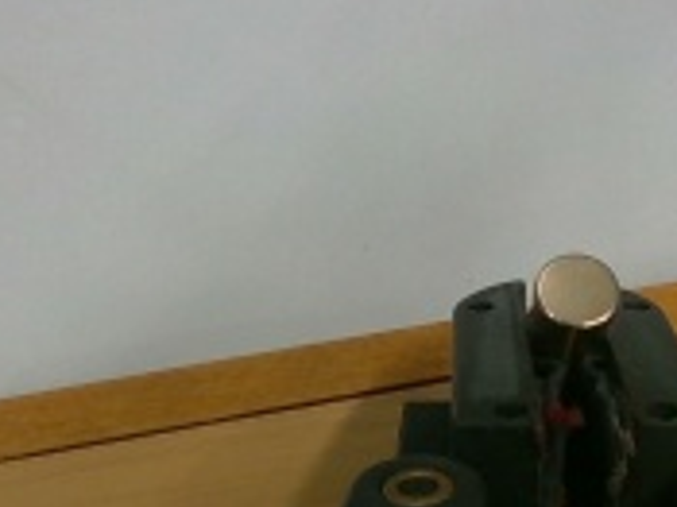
How far away does the short metal cylinder near (x=574, y=296) sit from the point where this was shot? I need it in inches. Just the number.
3.5

How far off is the spot at pixel (x=512, y=21) from whoever took this picture? I need it in inches. Just the number.
7.2

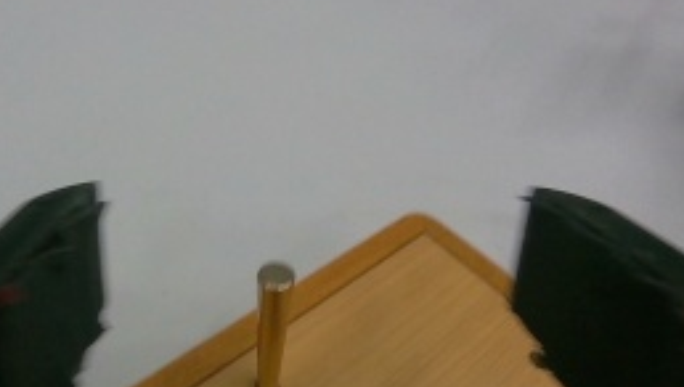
How far away does the upright peg near (x=271, y=330) sit from the point where this was shot? I need it in inches. Just the number.
4.8

How far off is the spot at pixel (x=261, y=327) from whoever took this picture? I need it in inches. Just the number.
4.9

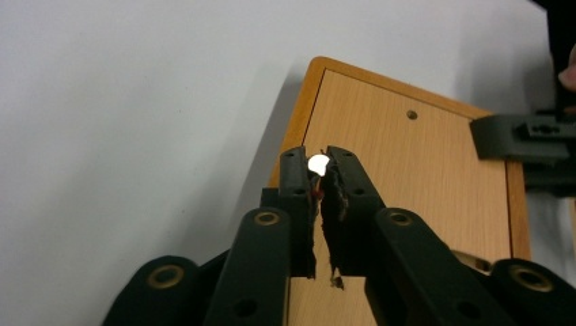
How far away does the spot at pixel (x=435, y=49) sit from the point where this was shot? I need it in inches. Just the number.
9.1

How far off is the board near (x=409, y=184) from whoever took this picture? I need it in inches. Just the number.
5.7

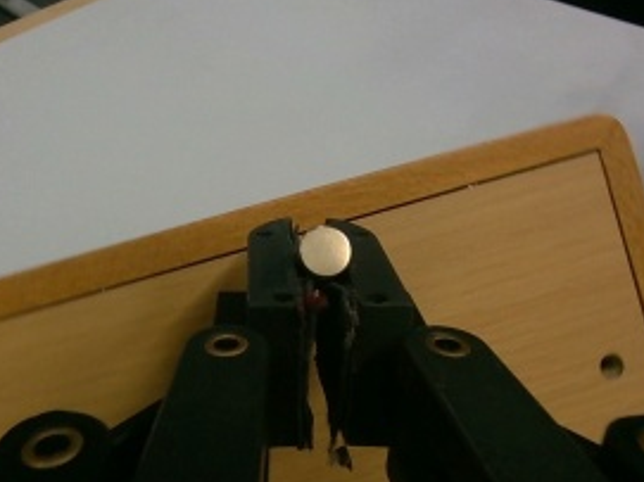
How far away does the spot at pixel (x=552, y=32) sit from the point where this was shot? I need it in inches. Just the number.
17.5

How far off is the spot at pixel (x=272, y=20) from whoever took this picture? I need it in inches. Just the number.
15.9

